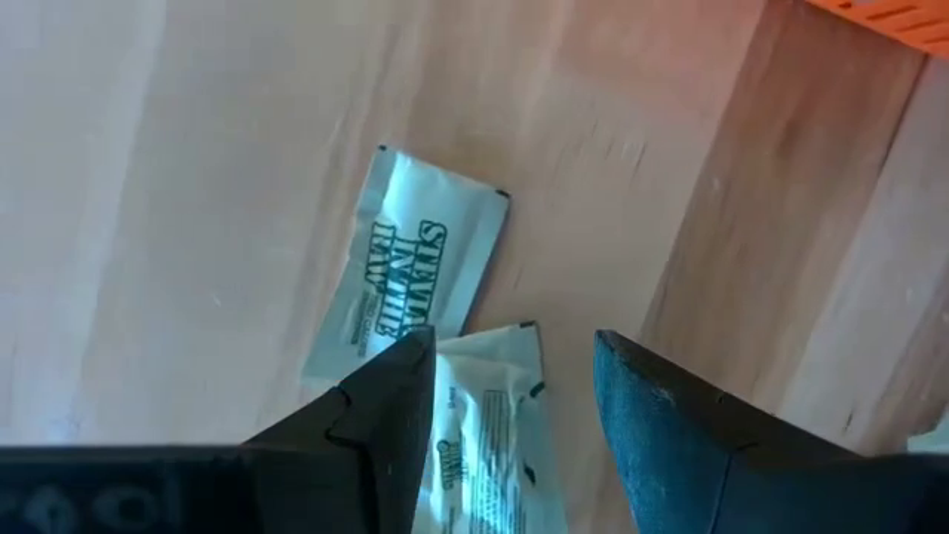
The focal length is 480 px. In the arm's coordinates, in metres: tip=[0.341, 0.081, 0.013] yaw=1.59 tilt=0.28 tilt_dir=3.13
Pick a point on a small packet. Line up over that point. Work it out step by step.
Small packet: pixel (490, 491)
Spot straight below the gripper: (517, 342)
Offset right in the picture ≈ -0.007 m
Offset up in the picture ≈ -0.037 m
Picture right, in the arm's axes = (cos(yaw), sin(yaw)) = (cos(1.59), sin(1.59)) = (-0.019, 1.000)
Picture up, in the arm's axes = (-sin(yaw), cos(yaw)) = (-1.000, -0.019)
Move = offset right × picture right + offset up × picture up = -0.007 × (-0.019, 1.000) + (-0.037) × (-1.000, -0.019) = (0.037, -0.006) m
Target = tip + move = (0.341, 0.081) + (0.037, -0.006) = (0.378, 0.075) m
Distance to move = √(0.037² + (-0.006)²) = 0.037 m
Lined up to begin with (within 0.02 m)? 0.037 ≥ 0.02, so no
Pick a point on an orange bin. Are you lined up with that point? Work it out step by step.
Orange bin: pixel (900, 27)
Spot straight below the gripper: (517, 342)
Offset right in the picture ≈ 0.086 m
Offset up in the picture ≈ 0.073 m
Picture right, in the arm's axes = (cos(yaw), sin(yaw)) = (cos(1.59), sin(1.59)) = (-0.019, 1.000)
Picture up, in the arm's axes = (-sin(yaw), cos(yaw)) = (-1.000, -0.019)
Move = offset right × picture right + offset up × picture up = 0.086 × (-0.019, 1.000) + 0.073 × (-1.000, -0.019) = (-0.075, 0.085) m
Target = tip + move = (0.341, 0.081) + (-0.075, 0.085) = (0.266, 0.166) m
Distance to move = √((-0.075)² + 0.085²) = 0.113 m
Lined up (within 0.02 m)? 0.113 ≥ 0.02, so no
